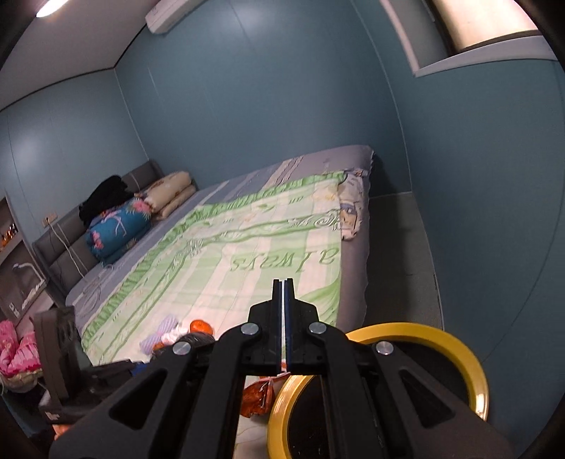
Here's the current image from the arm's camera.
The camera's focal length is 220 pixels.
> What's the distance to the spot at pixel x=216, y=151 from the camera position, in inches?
76.5 in
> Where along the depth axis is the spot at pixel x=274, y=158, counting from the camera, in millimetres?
1793 mm
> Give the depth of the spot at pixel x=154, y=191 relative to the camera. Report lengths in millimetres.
1776 mm
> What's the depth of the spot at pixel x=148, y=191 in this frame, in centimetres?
176.3 cm
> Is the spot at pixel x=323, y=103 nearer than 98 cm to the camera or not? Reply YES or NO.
NO
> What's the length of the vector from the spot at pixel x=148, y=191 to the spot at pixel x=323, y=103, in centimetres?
172.2 cm
